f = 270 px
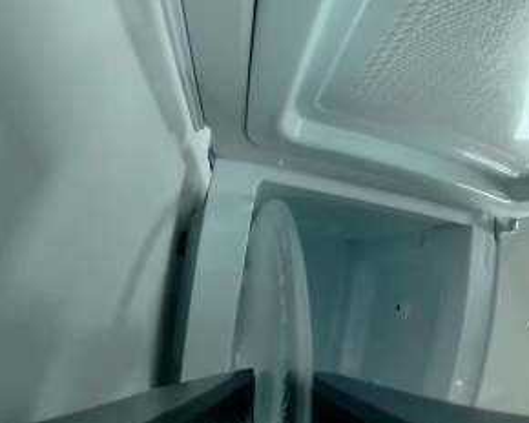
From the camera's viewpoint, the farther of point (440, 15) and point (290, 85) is point (290, 85).
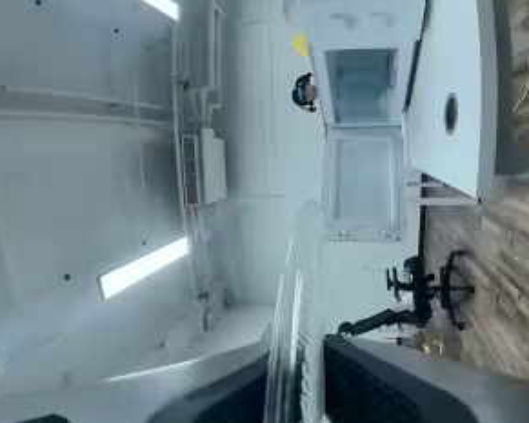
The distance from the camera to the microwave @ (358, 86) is 85 cm.
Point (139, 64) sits 307 cm from the camera.
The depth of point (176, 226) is 381 cm.
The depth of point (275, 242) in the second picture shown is 405 cm.
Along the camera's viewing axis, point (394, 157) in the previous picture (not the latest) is 13 cm out.
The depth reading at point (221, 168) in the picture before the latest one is 17 cm.
